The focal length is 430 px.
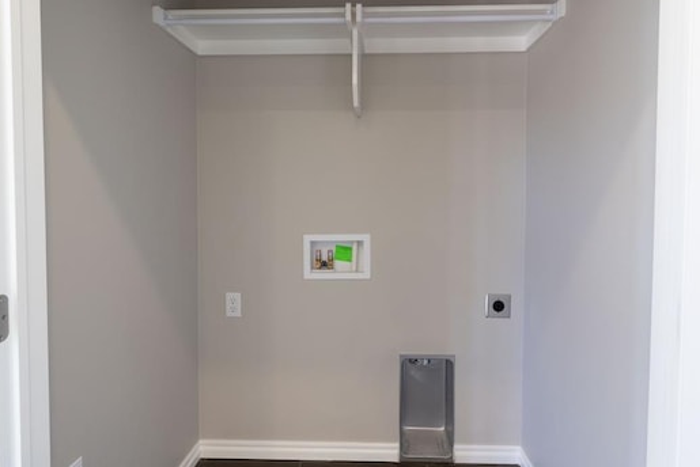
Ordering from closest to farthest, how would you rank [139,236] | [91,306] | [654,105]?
1. [654,105]
2. [91,306]
3. [139,236]

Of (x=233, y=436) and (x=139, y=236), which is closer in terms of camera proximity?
(x=139, y=236)

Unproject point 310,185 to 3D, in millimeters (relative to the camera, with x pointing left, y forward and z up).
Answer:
(188, 2086, 236)

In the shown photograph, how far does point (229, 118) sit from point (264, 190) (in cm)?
39

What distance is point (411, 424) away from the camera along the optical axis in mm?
2239

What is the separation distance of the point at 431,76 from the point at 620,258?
1194 millimetres

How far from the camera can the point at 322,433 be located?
86.0 inches

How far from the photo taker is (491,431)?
212 cm

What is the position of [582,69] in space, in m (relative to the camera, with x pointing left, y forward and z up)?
(-0.80, 1.42, 0.56)

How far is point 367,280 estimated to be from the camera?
2.11 meters

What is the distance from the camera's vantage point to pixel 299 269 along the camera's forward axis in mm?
2131

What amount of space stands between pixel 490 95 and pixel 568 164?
61 centimetres

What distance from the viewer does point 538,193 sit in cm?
186

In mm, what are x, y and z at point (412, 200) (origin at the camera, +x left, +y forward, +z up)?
(-304, 2056, 162)

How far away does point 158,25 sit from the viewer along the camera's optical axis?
5.60 feet

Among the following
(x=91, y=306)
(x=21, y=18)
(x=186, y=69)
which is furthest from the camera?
(x=186, y=69)

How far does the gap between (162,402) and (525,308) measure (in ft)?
5.45

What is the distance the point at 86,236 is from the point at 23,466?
2.31 feet

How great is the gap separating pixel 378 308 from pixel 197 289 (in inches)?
35.0

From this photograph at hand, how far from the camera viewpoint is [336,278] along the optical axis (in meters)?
2.12

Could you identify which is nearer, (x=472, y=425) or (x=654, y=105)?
(x=654, y=105)

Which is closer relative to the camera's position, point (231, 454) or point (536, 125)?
point (536, 125)

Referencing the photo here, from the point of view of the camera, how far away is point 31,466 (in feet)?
2.69
